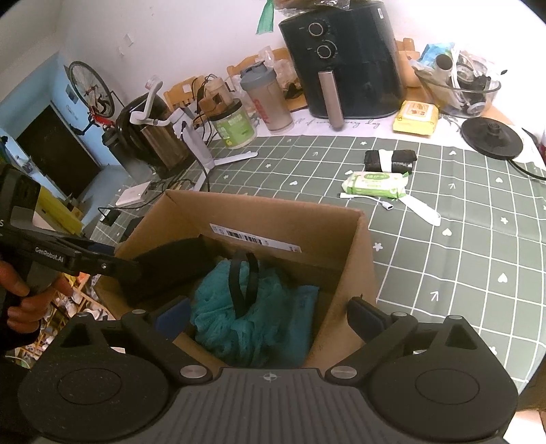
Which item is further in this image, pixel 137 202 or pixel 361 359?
pixel 137 202

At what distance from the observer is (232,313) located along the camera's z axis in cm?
24.8

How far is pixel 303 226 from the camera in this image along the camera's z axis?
220mm

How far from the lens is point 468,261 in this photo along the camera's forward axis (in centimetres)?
26.4

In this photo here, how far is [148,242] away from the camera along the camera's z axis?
0.305m

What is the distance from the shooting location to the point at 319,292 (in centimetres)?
28.3

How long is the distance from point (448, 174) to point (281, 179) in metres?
0.327

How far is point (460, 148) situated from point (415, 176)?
14.6 centimetres

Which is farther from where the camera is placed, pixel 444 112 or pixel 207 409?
pixel 444 112

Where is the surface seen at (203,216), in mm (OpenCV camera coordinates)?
(-81, -27, 310)

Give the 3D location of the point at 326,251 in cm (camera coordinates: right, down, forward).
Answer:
(5.1, 1.2, 22.8)

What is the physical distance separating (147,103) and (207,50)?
2.767 feet

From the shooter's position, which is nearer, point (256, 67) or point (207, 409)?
point (207, 409)

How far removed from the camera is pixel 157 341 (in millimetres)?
69

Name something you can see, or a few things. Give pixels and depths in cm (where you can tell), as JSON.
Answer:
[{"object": "brown cardboard box", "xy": [355, 252], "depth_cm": 14.3}, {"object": "teal mesh bath sponge", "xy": [259, 314]}]

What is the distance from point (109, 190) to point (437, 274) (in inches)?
147.01

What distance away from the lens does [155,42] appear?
1.070 m

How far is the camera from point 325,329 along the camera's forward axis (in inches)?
4.88
